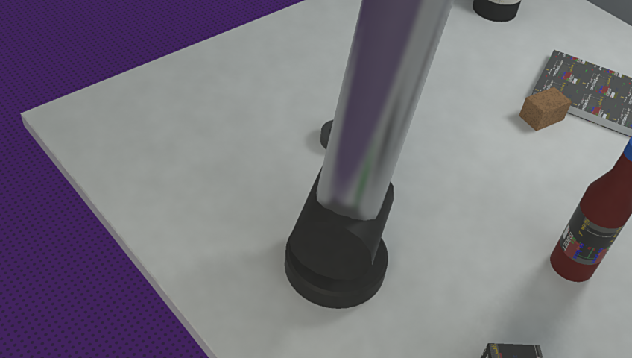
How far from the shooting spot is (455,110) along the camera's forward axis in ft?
3.840

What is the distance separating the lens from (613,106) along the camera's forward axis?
1186 millimetres

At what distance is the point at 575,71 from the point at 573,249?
0.453 metres

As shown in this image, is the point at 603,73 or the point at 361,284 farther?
the point at 603,73

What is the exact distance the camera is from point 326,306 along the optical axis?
34.68 inches

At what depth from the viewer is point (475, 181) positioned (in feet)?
3.484

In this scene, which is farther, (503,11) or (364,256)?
(503,11)

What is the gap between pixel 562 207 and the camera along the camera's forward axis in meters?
1.040

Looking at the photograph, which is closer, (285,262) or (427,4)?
(427,4)

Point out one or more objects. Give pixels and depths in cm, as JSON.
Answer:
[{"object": "box", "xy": [545, 108], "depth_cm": 112.9}]

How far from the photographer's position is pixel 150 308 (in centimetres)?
168.8

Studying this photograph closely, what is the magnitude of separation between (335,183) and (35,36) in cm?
192.4

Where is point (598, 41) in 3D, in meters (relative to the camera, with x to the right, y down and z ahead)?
(0.542, -0.263, 1.346)

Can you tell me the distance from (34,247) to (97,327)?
299 mm

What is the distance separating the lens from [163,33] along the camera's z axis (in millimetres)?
2429

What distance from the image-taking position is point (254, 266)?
3.021 ft

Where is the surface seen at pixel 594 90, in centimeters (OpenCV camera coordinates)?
(48.0, -15.2, 121.1)

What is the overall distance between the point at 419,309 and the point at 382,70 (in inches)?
14.87
